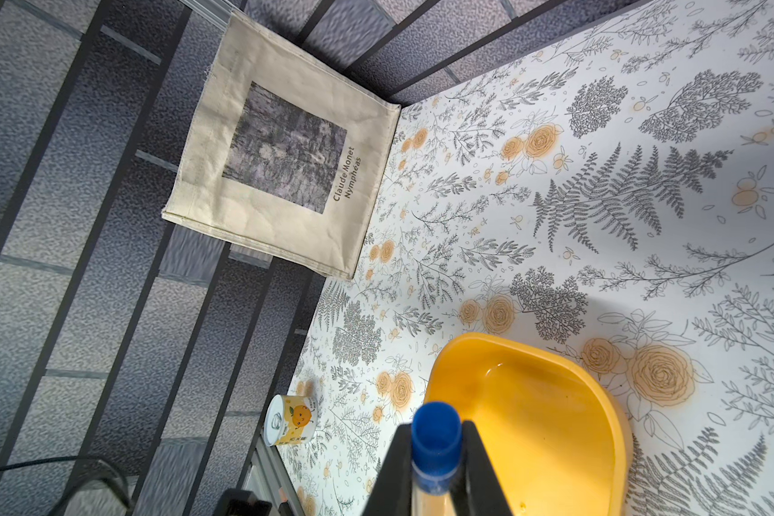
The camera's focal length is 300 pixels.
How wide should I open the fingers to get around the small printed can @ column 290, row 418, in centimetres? 8.9
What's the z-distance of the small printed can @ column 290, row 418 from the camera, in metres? 0.502
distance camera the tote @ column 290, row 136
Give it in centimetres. 54.0
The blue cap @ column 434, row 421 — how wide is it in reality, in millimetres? 14
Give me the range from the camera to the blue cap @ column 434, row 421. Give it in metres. 0.086
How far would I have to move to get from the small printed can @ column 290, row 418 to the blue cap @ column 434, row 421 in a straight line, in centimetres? 51.5
